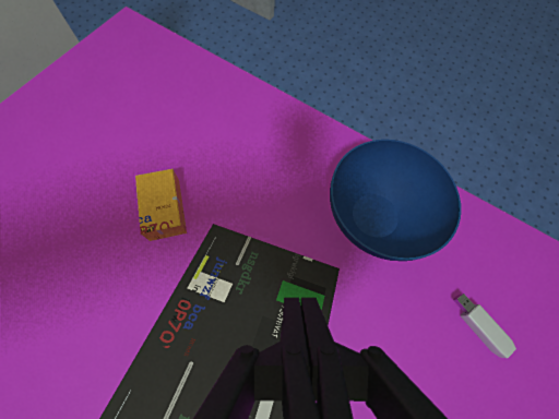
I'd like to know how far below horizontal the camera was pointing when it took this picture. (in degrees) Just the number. 68
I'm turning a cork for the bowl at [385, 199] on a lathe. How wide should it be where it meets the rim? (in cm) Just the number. 9.4
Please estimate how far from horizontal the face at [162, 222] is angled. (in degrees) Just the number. 1
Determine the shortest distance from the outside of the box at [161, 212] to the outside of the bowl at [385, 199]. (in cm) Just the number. 11.4
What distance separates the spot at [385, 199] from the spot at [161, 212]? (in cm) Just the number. 19.0
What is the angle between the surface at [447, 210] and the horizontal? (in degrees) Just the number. 73
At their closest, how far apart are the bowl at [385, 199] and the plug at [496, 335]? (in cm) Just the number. 4.9
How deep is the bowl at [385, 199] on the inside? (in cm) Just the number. 4.3
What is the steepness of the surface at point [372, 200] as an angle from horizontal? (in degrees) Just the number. 1
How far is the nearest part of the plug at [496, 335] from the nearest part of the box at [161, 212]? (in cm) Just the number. 22.0
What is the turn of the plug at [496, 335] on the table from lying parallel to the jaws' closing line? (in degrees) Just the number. 53
